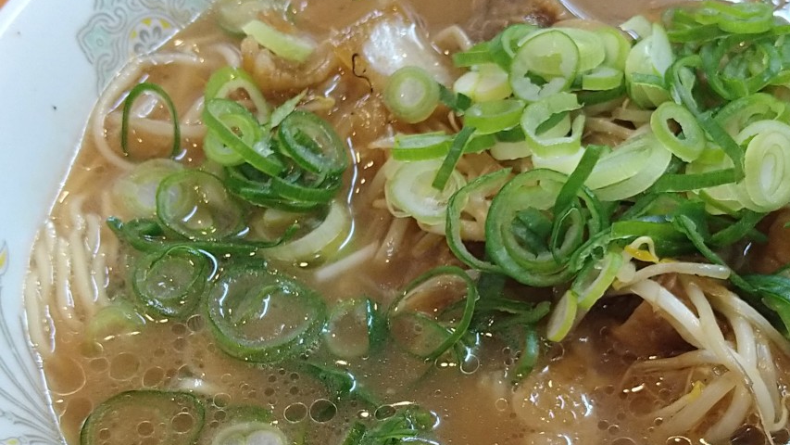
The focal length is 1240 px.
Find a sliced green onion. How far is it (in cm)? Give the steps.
Location: (142, 428)
Edges: (81, 443), (203, 413)
Apparent span = sqrt((203 - 81)^2 + (443 - 413)^2) = 126 px
True span ≈ 2.4 cm
Depth = focal length * true span / apparent span = 1240 * 2.4 / 126 = 23.6 cm
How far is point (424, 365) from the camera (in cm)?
24.8
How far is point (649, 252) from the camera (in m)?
0.233
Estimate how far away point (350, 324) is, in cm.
25.2
